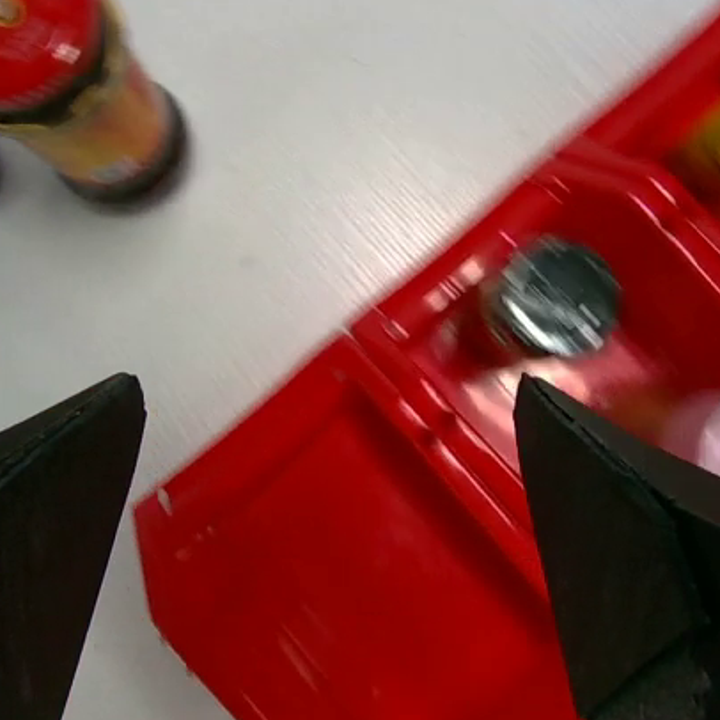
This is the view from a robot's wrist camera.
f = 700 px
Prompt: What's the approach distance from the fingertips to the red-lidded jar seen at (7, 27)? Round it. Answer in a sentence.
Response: Measured along the approach axis, the fingertips are short of the red-lidded jar seen at (7, 27) by 5in.

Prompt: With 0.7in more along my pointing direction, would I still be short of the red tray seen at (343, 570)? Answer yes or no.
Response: yes

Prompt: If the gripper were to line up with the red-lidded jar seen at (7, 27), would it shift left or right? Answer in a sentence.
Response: To grasp the red-lidded jar seen at (7, 27), the jaws have to slide left.

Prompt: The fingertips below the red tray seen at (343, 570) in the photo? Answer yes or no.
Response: No.

